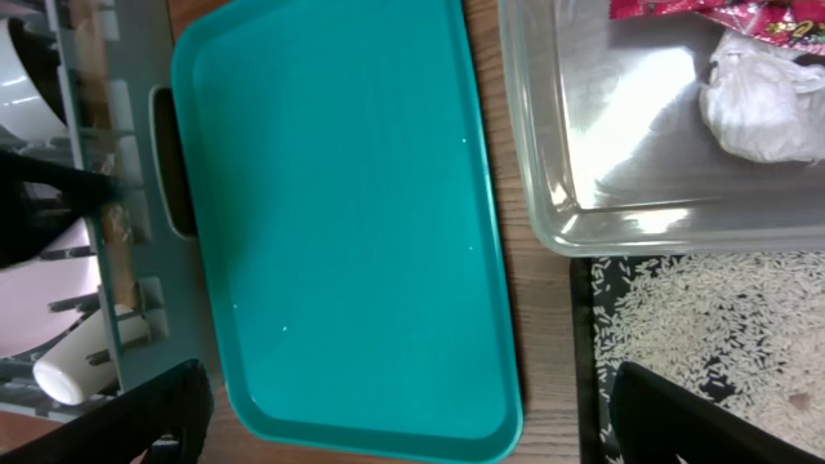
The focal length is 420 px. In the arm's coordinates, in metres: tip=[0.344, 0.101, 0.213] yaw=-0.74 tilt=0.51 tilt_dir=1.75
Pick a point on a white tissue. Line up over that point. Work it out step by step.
White tissue: pixel (763, 96)
Going straight down, the gripper lands at: (538, 245)
Error right in the picture: about 0.109 m
Error up in the picture: about 0.088 m
Picture right, in the arm's axes = (cos(yaw), sin(yaw)) = (cos(-0.74), sin(-0.74)) = (0.738, -0.674)
Picture up, in the arm's axes = (-sin(yaw), cos(yaw)) = (0.674, 0.738)
Move = error right * picture right + error up * picture up = 0.109 * (0.738, -0.674) + 0.088 * (0.674, 0.738) = (0.140, -0.009) m
Target = tip + move = (0.344, 0.101) + (0.140, -0.009) = (0.484, 0.092) m
Length of the move = sqrt(0.140^2 + (-0.009)^2) = 0.140 m
Lined up to begin with (within 0.02 m)? 0.140 >= 0.02, so no
